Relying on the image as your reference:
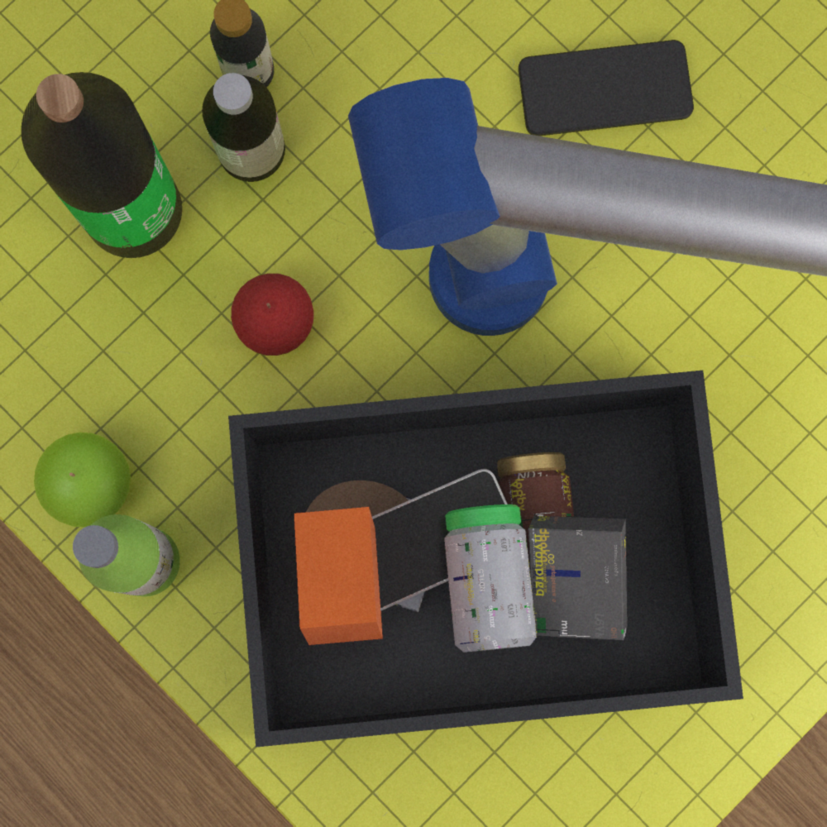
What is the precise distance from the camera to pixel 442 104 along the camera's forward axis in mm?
1039

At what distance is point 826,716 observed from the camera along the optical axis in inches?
84.31

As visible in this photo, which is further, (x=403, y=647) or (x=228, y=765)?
(x=228, y=765)

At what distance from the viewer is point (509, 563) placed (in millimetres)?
1287

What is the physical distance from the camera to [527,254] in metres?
1.296

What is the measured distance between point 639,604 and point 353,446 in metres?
0.280

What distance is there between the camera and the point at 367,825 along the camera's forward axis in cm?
139.6

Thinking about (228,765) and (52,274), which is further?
(228,765)

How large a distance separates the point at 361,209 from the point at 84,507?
356 millimetres

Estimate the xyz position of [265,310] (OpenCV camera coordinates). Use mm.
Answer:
(-123, -86, 1389)

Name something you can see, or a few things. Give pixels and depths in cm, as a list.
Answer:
- bottle (241, 41): 137.2 cm

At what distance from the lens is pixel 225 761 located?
7.002ft

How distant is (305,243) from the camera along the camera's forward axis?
146.4 centimetres

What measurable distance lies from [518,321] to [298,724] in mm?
386

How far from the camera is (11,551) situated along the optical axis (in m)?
2.171

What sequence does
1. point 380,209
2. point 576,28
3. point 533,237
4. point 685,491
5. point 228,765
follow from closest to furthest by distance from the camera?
point 380,209, point 533,237, point 685,491, point 576,28, point 228,765

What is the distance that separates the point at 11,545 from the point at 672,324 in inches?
42.08

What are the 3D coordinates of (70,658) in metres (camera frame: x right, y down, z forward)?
(-0.443, 0.317, 2.152)
